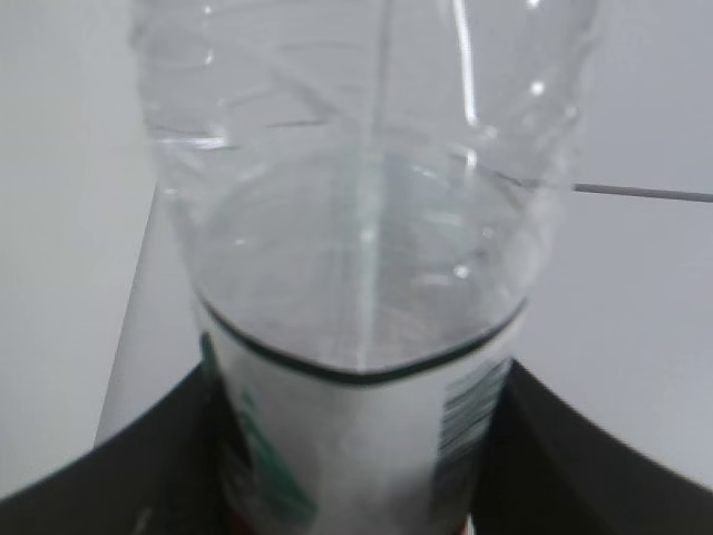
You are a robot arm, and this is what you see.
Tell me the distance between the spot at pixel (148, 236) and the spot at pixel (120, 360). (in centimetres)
8.7 cm
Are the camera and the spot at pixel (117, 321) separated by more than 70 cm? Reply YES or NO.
NO
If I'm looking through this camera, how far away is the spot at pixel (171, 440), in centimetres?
7.6 cm
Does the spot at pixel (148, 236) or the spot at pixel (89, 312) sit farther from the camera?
The spot at pixel (148, 236)
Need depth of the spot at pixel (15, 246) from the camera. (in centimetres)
24.0 cm
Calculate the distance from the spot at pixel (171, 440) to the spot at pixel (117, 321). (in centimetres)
29.0 cm
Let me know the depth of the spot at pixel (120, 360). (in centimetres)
34.6 cm
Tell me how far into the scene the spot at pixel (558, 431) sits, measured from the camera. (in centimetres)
7.8 cm
